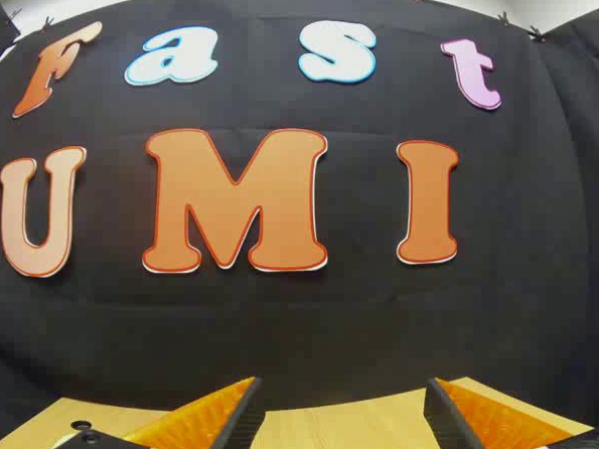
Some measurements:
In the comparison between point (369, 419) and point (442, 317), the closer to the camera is point (369, 419).
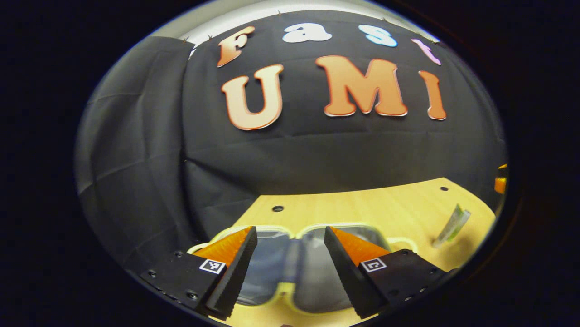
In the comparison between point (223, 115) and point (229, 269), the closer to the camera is point (229, 269).
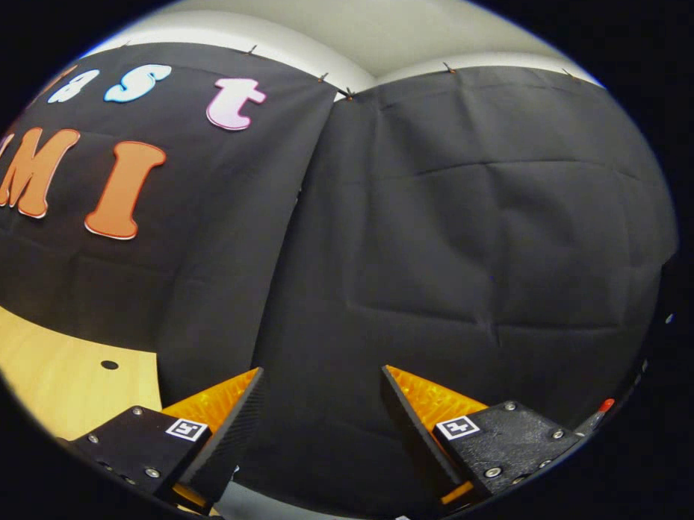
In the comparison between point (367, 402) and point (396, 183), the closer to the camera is point (367, 402).
